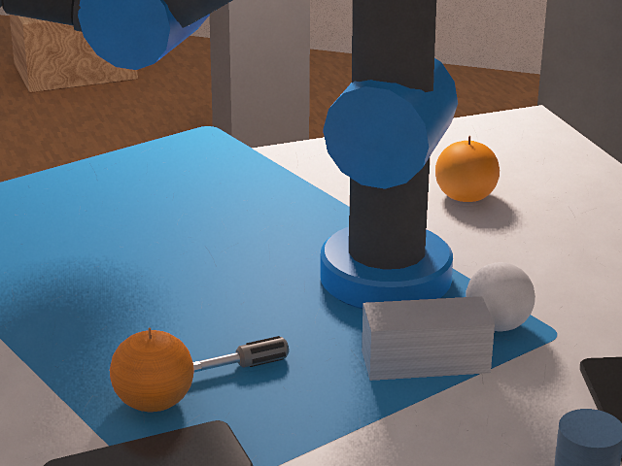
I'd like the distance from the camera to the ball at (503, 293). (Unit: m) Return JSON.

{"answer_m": 1.28}

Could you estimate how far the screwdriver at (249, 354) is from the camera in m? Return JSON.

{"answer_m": 1.25}

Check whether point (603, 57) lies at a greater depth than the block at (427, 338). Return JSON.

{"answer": true}

